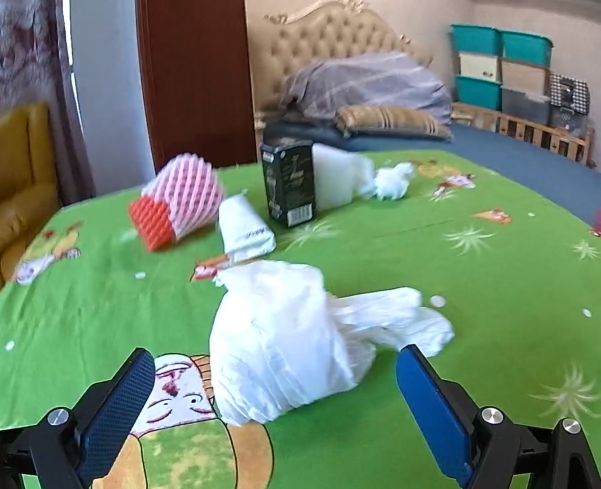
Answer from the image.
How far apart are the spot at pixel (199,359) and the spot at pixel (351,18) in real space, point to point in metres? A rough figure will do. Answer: ~2.7 metres
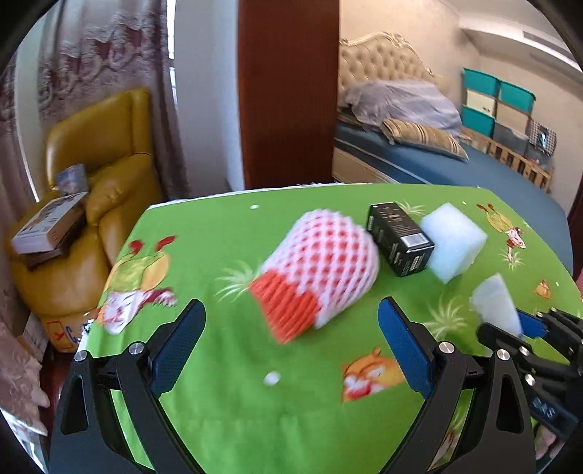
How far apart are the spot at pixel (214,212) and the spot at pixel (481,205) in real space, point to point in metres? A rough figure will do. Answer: ~0.5 metres
